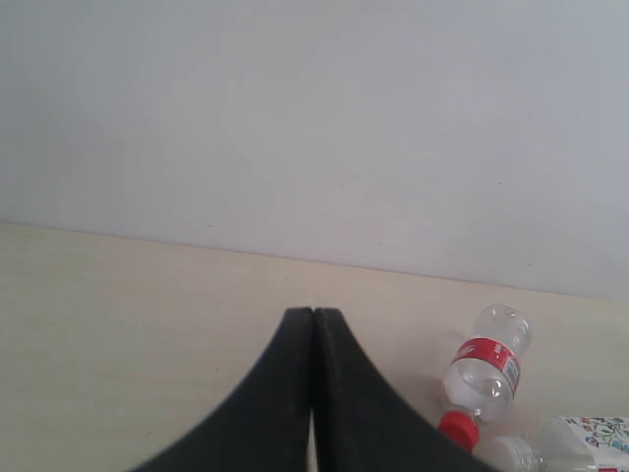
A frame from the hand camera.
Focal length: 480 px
Q1. dist the point at (394, 364) to the plain pale wall at (314, 118)? Tell me briefly.
A1. Straight line: 30.9 centimetres.

Q2. Checking: how far is the plain pale wall at (314, 118) from my camera right now? Answer in a sentence.
A2. The depth is 61.3 centimetres.

Q3. What's the camera's distance to the point at (304, 95)? Answer in a sentence.
A3. The depth is 60.0 centimetres.

Q4. depth from camera for the point at (47, 310)
Answer in a sentence.
A4. The depth is 50.1 centimetres.

Q5. The point at (394, 364) — depth? Tell me briefly.
A5. 51.5 centimetres.

Q6. Can you tell how far the point at (15, 381) is from the camera? Answer in a sentence.
A6. The point at (15, 381) sits about 40.5 centimetres away.

